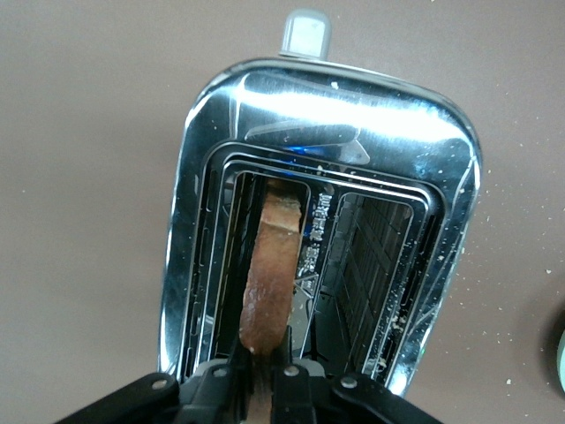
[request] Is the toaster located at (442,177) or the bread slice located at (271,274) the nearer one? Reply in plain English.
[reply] In this photo, of the toaster located at (442,177) and the bread slice located at (271,274), the one closer to the camera is the bread slice.
